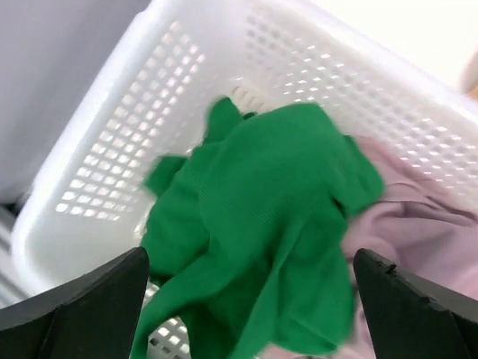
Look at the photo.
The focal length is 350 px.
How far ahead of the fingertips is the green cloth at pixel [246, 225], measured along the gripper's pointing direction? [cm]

About 5.1 centimeters.

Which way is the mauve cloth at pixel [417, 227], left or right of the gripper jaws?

Right.

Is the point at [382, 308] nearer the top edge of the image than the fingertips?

No.

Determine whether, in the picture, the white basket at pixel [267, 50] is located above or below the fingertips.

In the picture, the white basket at pixel [267, 50] is above the fingertips.

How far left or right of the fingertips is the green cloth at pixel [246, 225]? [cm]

Maybe 0.6 centimeters to the left.

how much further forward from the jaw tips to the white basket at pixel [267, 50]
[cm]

Looks like 19.5 centimeters.

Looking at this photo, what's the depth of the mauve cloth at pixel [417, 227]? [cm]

About 24.8 centimeters.

